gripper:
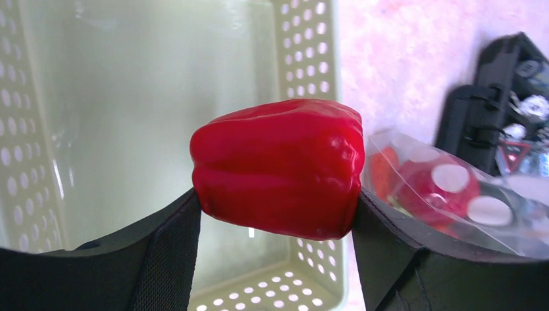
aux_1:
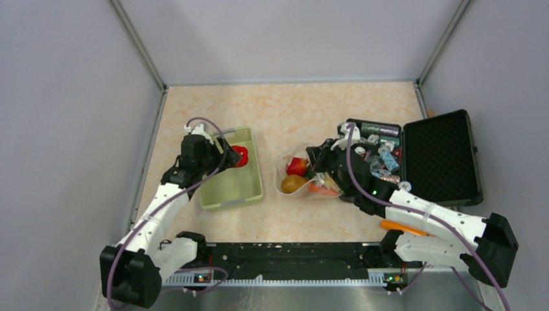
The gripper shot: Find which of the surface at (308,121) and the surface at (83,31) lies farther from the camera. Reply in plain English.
Probably the surface at (83,31).
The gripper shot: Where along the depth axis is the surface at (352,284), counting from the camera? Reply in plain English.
Depth: 36.2 centimeters.
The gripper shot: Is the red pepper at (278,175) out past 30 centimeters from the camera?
No.
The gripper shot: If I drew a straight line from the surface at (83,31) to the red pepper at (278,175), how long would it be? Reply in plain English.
Looks like 18.8 centimeters.
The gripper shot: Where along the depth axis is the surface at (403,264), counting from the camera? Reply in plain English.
It's roughly 8.2 centimeters from the lens.
